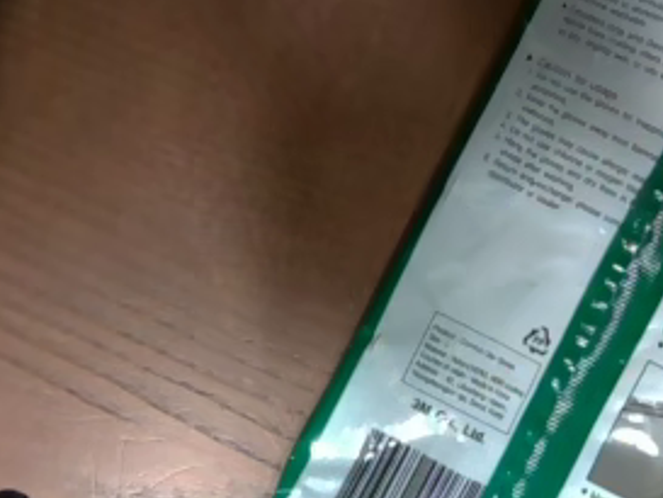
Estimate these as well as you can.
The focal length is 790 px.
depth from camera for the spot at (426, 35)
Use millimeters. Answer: 236
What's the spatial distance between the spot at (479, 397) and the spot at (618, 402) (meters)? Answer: 0.039
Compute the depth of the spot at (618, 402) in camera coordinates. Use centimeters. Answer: 21.8
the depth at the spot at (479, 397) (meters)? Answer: 0.221
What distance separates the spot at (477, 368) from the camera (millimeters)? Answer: 222
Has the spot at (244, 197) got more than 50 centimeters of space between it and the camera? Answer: nope
